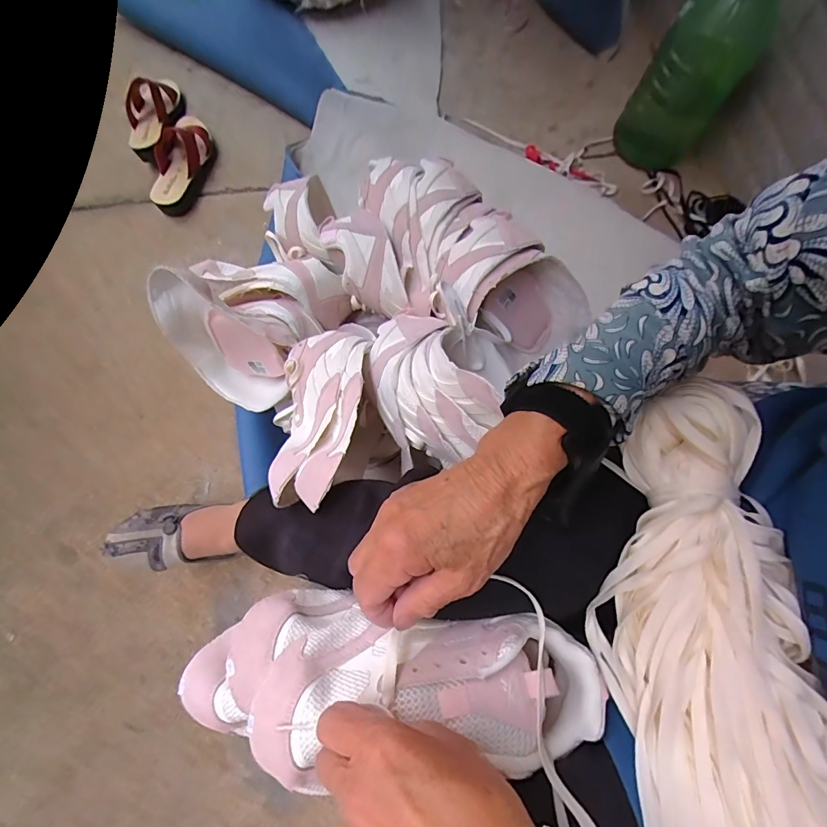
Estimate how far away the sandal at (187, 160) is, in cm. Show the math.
Edges: (200, 121), (158, 209)
Physical size: about 19.7 cm
Apparent size = sqrt((200 - 158)^2 + (209 - 121)^2) = 98 px
Focal length: about 420 px
Depth = focal length * physical size / apparent size = 420 * 19.7 / 98 = 84.4 cm
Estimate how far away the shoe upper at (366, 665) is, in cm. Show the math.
Edges: (178, 691), (606, 691)
Physical size: about 30.6 cm
Apparent size = 606 - 178 = 428 px
Depth = focal length * physical size / apparent size = 420 * 30.6 / 428 = 30.0 cm
